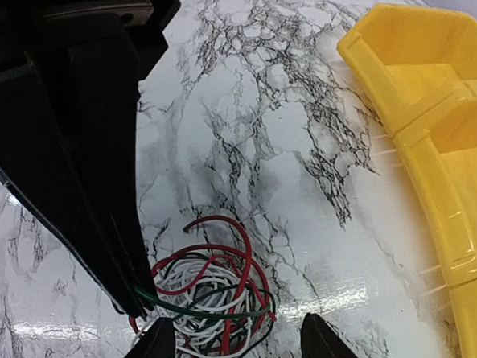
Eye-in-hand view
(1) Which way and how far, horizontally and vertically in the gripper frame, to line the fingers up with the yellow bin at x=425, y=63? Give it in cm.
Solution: right: 23 centimetres and up: 11 centimetres
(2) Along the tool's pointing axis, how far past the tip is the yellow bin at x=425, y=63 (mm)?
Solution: 235 millimetres
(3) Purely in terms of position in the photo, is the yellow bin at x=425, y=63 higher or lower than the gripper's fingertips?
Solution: higher
